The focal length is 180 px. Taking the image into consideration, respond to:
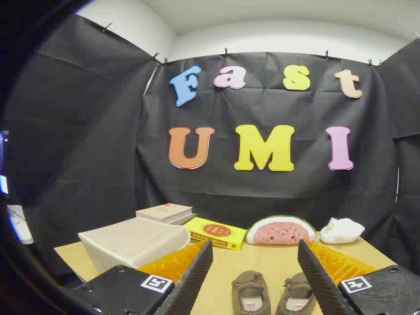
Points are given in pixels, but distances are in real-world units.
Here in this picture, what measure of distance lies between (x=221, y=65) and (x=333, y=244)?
1.54m

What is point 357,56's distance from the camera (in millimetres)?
858

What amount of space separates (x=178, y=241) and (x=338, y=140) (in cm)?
101.9

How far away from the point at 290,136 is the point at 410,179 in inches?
33.84

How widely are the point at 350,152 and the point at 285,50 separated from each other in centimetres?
106.8

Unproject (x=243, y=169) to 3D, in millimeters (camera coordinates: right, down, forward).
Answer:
(200, 80, 1034)

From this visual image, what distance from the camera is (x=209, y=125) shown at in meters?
1.19

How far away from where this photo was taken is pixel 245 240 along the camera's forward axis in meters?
0.70

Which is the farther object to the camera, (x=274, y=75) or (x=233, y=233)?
(x=274, y=75)

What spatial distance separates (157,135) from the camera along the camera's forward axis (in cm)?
133.5

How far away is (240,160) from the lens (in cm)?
105.0

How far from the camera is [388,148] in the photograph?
692 mm

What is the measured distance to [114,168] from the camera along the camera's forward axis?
118.2cm

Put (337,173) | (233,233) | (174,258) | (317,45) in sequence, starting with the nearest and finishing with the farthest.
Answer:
(174,258), (233,233), (337,173), (317,45)

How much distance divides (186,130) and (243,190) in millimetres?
630

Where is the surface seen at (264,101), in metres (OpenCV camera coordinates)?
(0.336, -0.425, 1.060)

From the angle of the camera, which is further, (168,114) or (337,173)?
(168,114)

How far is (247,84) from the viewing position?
1.13 m

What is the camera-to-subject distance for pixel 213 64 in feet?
4.21

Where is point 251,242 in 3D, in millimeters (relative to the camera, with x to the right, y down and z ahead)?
(149, 408, 649)

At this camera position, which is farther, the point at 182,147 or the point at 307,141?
the point at 182,147

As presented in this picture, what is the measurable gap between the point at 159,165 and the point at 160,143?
193 mm

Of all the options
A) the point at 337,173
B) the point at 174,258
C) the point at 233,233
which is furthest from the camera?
the point at 337,173
